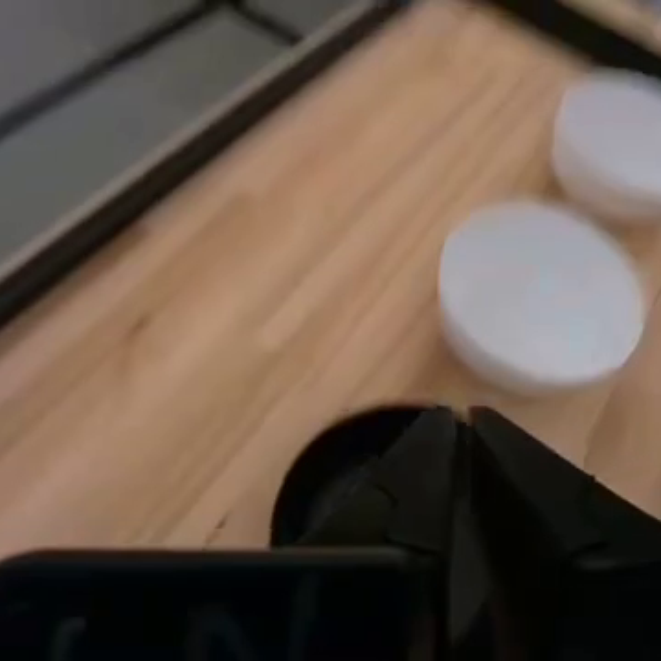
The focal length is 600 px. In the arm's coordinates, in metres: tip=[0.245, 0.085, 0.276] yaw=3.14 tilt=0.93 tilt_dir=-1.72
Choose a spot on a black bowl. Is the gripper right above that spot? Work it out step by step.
Black bowl: at (313, 481)
Going straight down, the gripper lands at: (336, 628)
Error right in the image ≈ -0.022 m
Error up in the image ≈ 0.077 m
Image right, in the arm's axes = (cos(yaw), sin(yaw)) = (cos(3.14), sin(3.14)) = (-1.000, 0.002)
Image up, in the arm's axes = (-sin(yaw), cos(yaw)) = (-0.002, -1.000)
Move = error right * image right + error up * image up = -0.022 * (-1.000, 0.002) + 0.077 * (-0.002, -1.000) = (0.022, -0.077) m
Goal = tip + move = (0.245, 0.085) + (0.022, -0.077) = (0.267, 0.008) m
Distance to move = sqrt(0.022^2 + (-0.077)^2) = 0.080 m
Lined up (within 0.02 m)? 0.080 >= 0.02, so no
